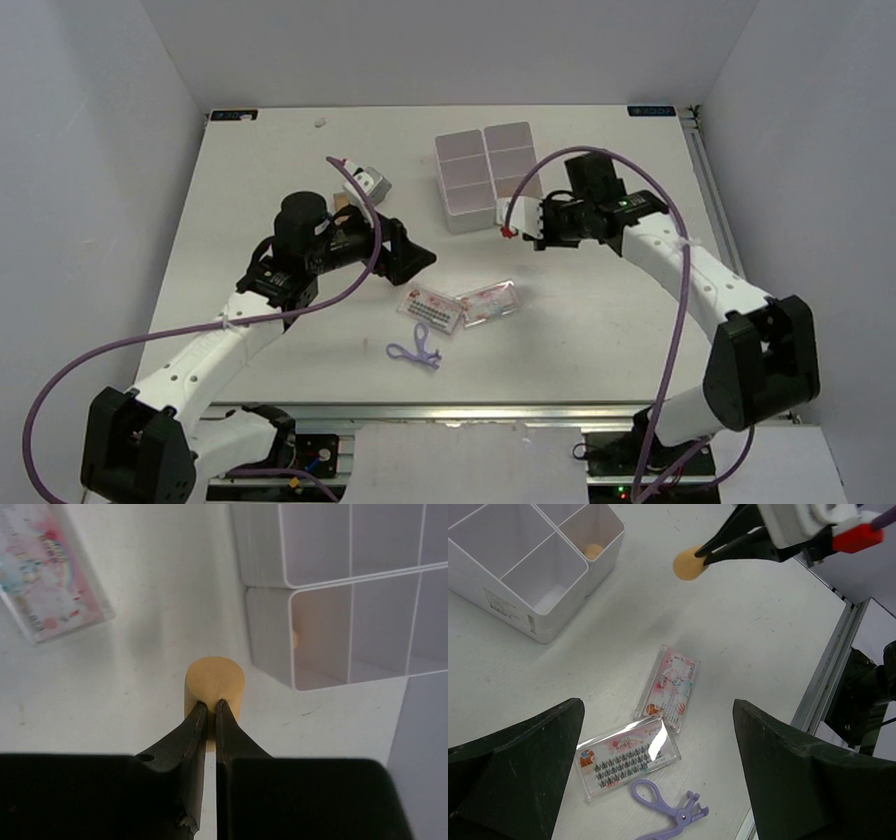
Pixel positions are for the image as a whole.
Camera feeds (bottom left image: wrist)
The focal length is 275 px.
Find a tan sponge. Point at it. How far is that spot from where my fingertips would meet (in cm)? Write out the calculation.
Where the fingertips would meet: pixel (212, 706), depth ~ 14.9 cm
Tan sponge: pixel (214, 682), depth ~ 14.6 cm
Forward = object depth - fingertip depth = 14.6 - 14.9 = -0.3 cm
Right of the fingertips ~ 0.1 cm
Down from the fingertips ~ -1.3 cm
Straight-line distance = sqrt(forward**2 + right**2 + down**2) = sqrt((-0.3)**2 + 0.1**2 + (-1.3)**2) = 1.3 cm
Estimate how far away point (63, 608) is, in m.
0.200
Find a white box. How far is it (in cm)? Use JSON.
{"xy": [270, 630], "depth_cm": 25.6}
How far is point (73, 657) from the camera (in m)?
0.225
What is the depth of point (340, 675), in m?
0.258
